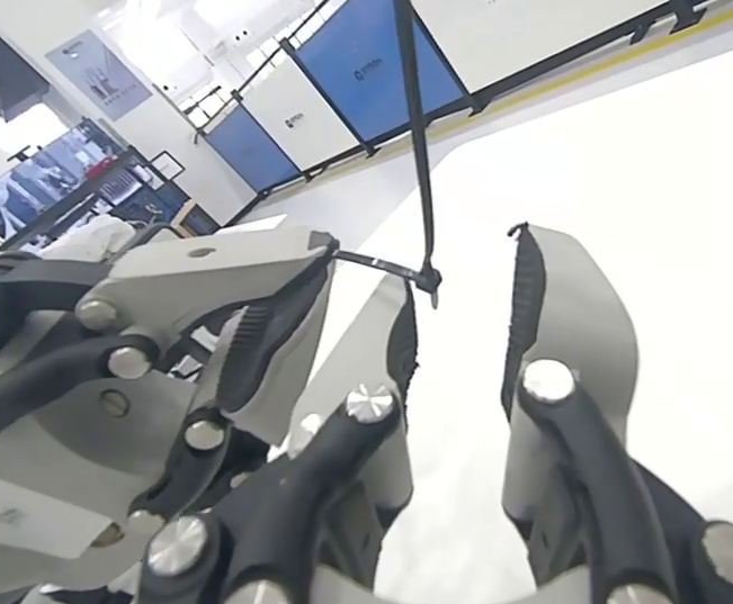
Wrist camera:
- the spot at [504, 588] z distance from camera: 204 millimetres.
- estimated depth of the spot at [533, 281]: 96 millimetres.
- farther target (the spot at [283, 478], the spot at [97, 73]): The spot at [97, 73].
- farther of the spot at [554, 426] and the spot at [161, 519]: The spot at [161, 519].
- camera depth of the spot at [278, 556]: 68 millimetres.
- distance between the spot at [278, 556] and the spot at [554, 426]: 41 millimetres.
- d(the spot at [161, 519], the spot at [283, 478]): 80 millimetres.
